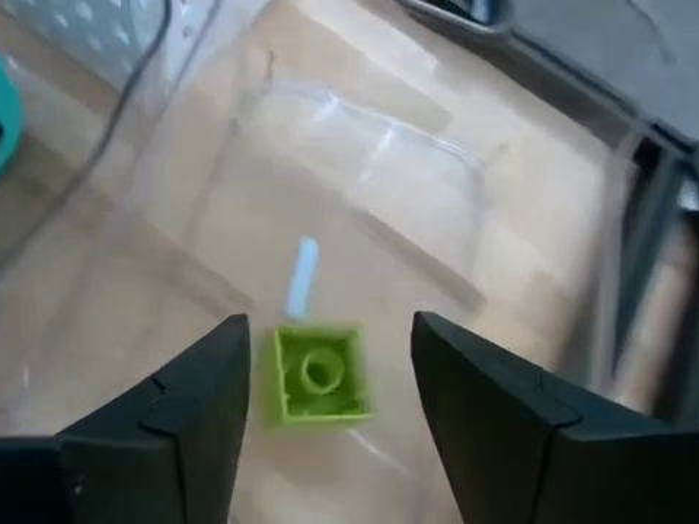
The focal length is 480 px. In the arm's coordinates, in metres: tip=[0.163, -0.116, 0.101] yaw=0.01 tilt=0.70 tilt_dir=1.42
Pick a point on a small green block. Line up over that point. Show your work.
Small green block: at (321, 373)
Spot straight below the gripper: (290, 377)
Error right in the picture ≈ 0.013 m
Error up in the picture ≈ 0.002 m
Picture right, in the arm's axes = (cos(yaw), sin(yaw)) = (cos(0.01), sin(0.01)) = (1.000, 0.010)
Picture up, in the arm's axes = (-sin(yaw), cos(yaw)) = (-0.010, 1.000)
Move = error right × picture right + error up × picture up = 0.013 × (1.000, 0.010) + 0.002 × (-0.010, 1.000) = (0.013, 0.002) m
New position = tip + move = (0.163, -0.116) + (0.013, 0.002) = (0.176, -0.114) m
Length of the move = √(0.013² + 0.002²) = 0.013 m
Lined up before moving (within 0.02 m)? 0.013 < 0.02, so yes
